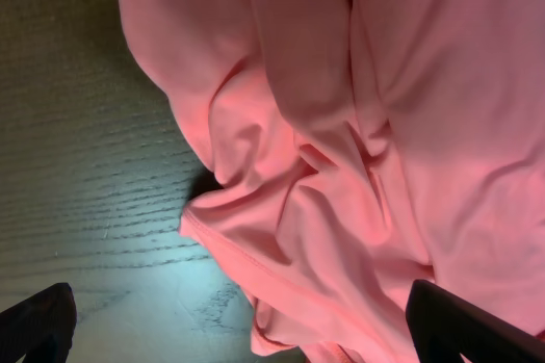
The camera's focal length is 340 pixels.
distance from fingertips to the coral-pink garment @ (373, 112): 10.1 cm.
